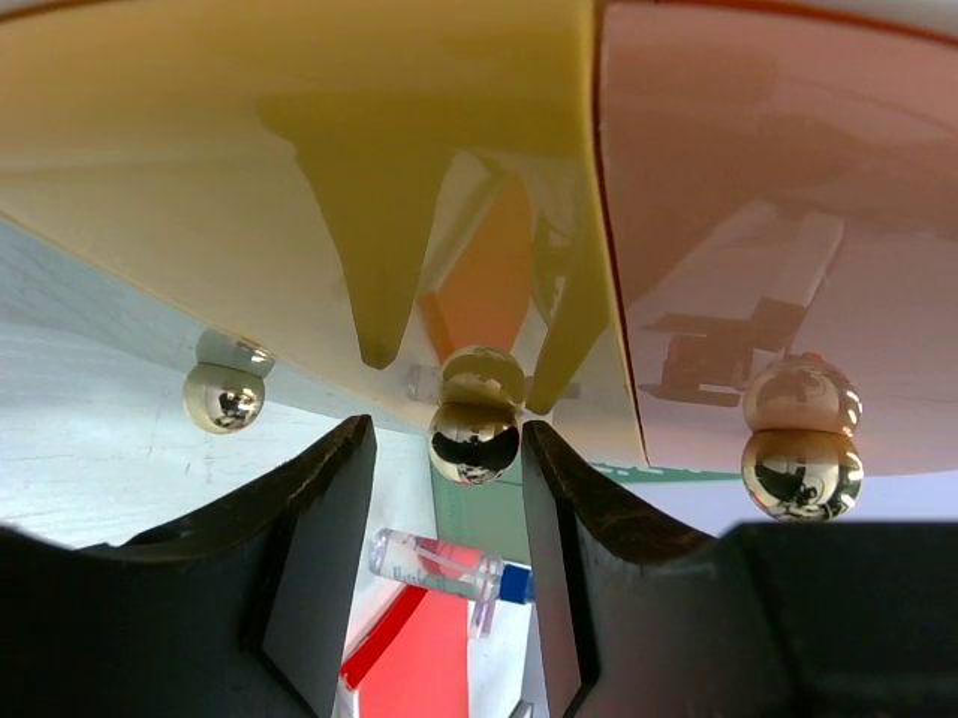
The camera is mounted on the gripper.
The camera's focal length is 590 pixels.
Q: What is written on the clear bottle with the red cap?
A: The cap on the clear bottle is blue rather than red, and the writing on the bottle is too blurry to read.
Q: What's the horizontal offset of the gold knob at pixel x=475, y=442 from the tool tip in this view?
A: right by 0.7 centimetres
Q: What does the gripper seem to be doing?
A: It seems to be reaching for a shiny round knob on the yellow panel, perhaps to pull it open.
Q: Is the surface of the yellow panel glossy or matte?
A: It is glossy, with visible reflections of nearby things.
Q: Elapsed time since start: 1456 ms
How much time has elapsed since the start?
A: 1456 ms
